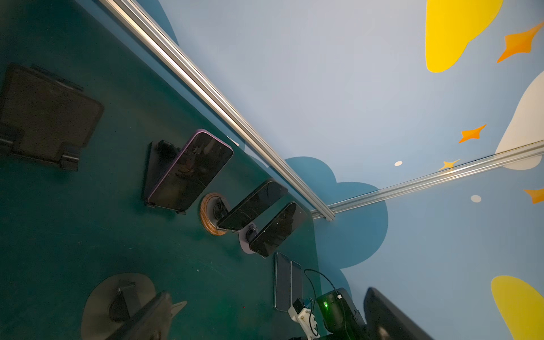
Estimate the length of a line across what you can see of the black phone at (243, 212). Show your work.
Real span: about 14.6 cm
Endpoints: (223, 229), (279, 184)
Apparent span = sqrt((279 - 223)^2 + (229 - 184)^2) = 72 px
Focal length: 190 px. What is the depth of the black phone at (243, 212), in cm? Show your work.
Distance = focal length * real span / apparent span = 190 * 14.6 / 72 = 38.5 cm
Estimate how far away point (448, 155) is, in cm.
66.0
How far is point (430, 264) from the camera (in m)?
0.671
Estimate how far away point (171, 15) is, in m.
0.342
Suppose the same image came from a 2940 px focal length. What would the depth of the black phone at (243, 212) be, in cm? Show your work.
Distance = focal length * real span / apparent span = 2940 * 14.6 / 72 = 596.2 cm
